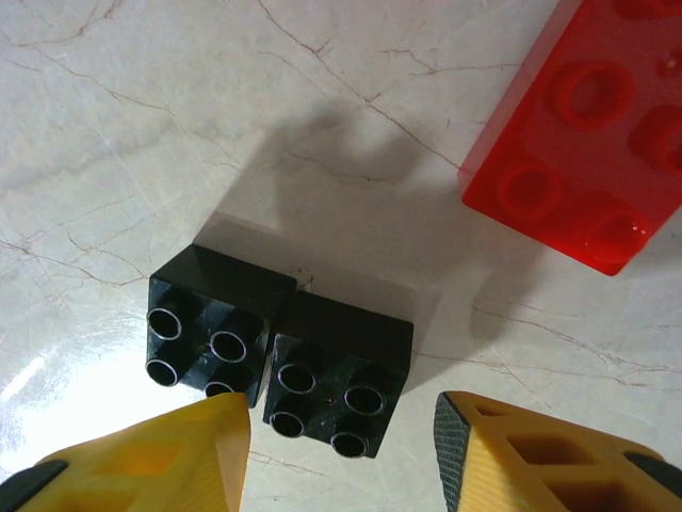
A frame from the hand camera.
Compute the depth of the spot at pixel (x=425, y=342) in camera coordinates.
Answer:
around 112 millimeters
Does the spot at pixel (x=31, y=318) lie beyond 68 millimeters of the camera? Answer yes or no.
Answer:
yes
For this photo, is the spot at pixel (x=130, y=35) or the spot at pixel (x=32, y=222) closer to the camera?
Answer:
the spot at pixel (x=130, y=35)
